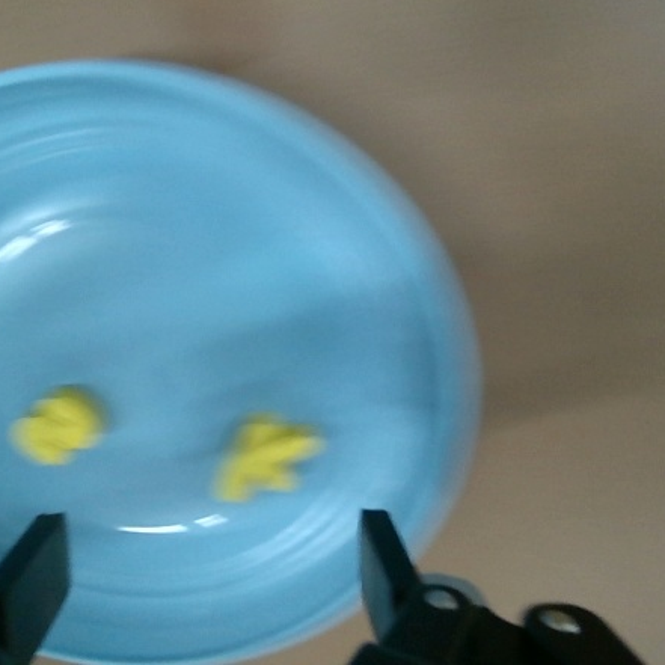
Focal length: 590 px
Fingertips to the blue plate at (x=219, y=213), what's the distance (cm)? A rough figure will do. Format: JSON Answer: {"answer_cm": 9}
